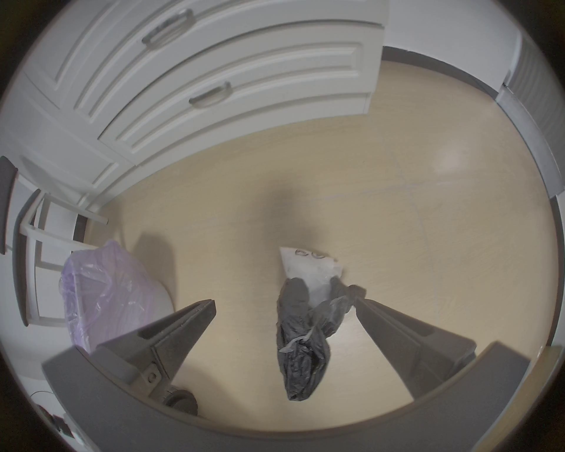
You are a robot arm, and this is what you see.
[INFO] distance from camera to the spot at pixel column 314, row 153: 0.353 metres.
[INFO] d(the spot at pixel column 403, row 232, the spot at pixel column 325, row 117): 0.370 metres.
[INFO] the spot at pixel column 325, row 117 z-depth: 0.378 metres.
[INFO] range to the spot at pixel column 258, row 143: 0.398 metres.
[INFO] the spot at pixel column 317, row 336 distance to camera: 0.122 metres.
